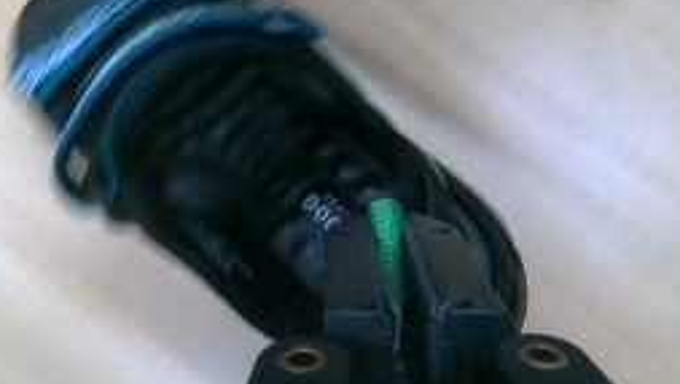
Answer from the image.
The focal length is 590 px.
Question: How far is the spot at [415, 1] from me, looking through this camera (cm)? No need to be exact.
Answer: 22 cm

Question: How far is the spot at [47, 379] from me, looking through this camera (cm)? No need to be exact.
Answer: 21 cm

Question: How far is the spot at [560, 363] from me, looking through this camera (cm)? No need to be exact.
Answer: 7 cm

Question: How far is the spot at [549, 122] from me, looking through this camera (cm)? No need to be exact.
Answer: 22 cm

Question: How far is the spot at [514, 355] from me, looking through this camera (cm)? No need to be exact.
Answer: 7 cm

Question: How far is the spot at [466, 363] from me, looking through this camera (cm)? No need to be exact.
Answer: 8 cm

